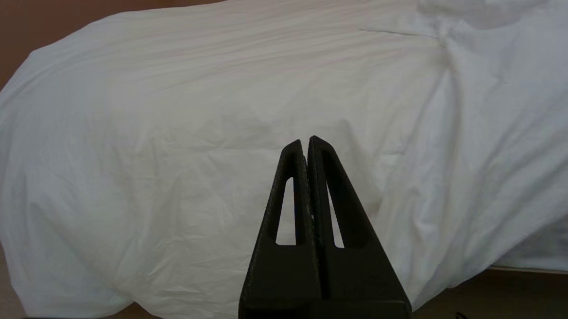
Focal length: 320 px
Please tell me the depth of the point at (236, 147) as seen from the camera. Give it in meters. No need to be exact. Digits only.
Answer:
0.45
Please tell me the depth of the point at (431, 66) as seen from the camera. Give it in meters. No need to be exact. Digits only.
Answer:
0.45
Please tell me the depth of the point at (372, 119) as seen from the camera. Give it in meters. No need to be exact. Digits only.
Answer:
0.43
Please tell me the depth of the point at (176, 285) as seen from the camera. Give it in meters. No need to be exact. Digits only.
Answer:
0.46
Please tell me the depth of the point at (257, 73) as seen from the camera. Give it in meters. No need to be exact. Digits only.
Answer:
0.52
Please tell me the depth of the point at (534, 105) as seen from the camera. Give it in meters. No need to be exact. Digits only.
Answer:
0.37
